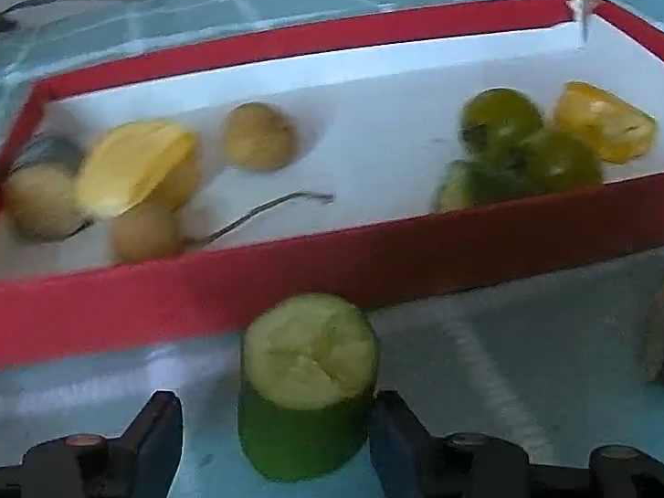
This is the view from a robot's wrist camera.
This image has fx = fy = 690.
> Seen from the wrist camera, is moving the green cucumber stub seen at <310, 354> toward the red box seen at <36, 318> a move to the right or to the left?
Left
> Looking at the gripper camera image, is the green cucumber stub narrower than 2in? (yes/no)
Yes
